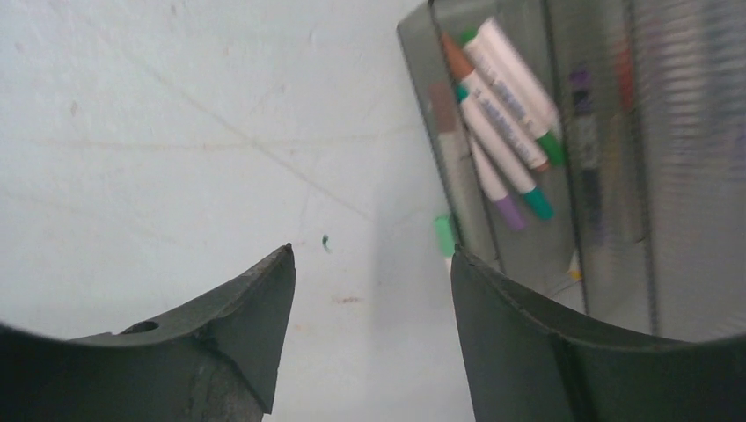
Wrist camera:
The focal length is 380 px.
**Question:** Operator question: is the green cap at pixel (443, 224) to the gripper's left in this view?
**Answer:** No

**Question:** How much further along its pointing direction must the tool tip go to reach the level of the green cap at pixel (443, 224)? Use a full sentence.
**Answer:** In the pointing direction, the distance still to close between the jaws and the green cap at pixel (443, 224) is 84 mm.

